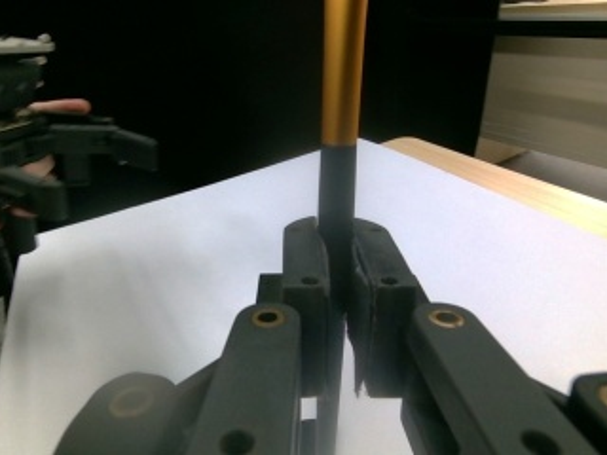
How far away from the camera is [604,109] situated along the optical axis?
4.257ft

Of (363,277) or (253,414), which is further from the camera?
(363,277)

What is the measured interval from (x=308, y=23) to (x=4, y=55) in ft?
2.41

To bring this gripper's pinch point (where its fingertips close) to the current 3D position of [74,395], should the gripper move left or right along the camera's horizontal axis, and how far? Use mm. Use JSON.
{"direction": "left", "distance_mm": 168}

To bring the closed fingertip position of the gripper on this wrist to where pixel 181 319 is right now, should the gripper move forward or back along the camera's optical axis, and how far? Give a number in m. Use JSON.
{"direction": "forward", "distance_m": 0.230}

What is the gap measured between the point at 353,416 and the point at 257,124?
2.547 feet

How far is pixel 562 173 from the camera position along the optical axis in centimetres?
165.0

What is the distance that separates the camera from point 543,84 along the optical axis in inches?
56.33

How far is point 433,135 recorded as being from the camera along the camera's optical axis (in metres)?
1.27

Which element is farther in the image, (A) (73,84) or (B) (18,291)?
(A) (73,84)

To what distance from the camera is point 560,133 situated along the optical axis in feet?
4.72

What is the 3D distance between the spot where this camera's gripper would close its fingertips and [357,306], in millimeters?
27

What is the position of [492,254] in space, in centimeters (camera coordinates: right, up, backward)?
(16.7, -2.4, -36.6)

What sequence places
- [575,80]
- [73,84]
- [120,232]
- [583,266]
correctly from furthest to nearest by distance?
[575,80] → [73,84] → [120,232] → [583,266]

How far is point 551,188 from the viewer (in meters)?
0.50

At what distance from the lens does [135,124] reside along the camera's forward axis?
79.9 cm

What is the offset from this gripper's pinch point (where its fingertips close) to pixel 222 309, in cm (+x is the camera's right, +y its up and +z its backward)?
(-7.5, -6.1, -23.3)

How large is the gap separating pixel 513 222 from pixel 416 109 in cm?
86.0

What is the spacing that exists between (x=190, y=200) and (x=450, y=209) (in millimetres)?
322

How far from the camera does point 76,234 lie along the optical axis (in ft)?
1.64

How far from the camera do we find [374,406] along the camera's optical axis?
0.829 feet

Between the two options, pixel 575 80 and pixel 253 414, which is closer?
pixel 253 414

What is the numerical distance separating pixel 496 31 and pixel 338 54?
1.27 m

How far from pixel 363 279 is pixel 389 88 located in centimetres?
112.3

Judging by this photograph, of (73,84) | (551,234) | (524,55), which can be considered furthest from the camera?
(524,55)

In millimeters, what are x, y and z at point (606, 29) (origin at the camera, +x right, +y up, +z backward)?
(665, 436, -913)

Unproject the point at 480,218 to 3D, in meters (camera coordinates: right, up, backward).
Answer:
(0.179, 0.009, -0.418)
